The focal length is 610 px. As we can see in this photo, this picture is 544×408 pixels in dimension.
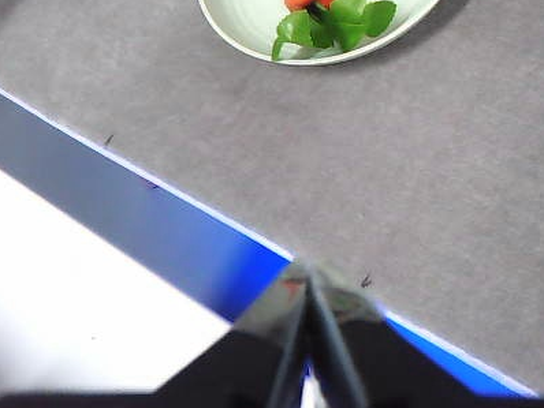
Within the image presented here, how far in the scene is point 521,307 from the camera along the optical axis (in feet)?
1.06

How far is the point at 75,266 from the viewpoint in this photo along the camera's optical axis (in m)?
0.42

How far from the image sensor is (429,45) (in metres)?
0.39

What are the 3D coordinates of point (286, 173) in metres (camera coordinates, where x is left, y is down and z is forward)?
(-0.009, -0.019, 0.396)

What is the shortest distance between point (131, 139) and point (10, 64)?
0.485 ft

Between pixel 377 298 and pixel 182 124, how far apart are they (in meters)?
0.19

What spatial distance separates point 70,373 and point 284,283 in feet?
1.03

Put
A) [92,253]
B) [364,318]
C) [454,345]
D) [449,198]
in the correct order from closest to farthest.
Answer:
[364,318]
[454,345]
[449,198]
[92,253]

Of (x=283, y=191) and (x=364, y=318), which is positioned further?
(x=283, y=191)

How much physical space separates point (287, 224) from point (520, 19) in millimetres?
195

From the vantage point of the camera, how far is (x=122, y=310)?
1.304 ft

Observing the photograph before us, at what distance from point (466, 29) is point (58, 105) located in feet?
1.00

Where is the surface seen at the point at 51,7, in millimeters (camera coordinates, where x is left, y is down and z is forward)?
(185, -166, 520)

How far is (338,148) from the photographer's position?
390 mm

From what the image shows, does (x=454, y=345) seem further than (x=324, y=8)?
No

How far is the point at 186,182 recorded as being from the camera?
0.42m

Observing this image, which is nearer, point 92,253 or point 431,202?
point 431,202

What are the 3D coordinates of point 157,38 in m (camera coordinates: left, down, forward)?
(0.087, -0.127, 0.470)

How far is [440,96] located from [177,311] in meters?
0.21

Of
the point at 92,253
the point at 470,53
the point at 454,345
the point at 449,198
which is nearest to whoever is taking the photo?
the point at 454,345

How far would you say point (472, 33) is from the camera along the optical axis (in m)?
0.38

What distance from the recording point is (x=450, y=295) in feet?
1.11

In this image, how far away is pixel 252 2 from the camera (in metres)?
0.45
